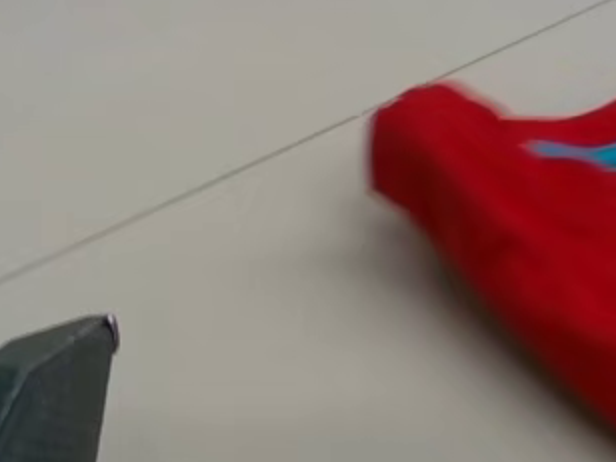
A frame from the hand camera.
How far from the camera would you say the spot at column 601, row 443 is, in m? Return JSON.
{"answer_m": 0.137}
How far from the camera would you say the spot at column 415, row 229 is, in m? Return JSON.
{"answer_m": 0.188}
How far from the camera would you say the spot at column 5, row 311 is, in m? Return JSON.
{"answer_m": 0.165}
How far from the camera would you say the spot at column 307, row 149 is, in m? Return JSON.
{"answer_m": 0.218}
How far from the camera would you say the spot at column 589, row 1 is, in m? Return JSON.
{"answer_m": 0.313}
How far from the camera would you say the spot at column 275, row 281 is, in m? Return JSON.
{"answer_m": 0.172}
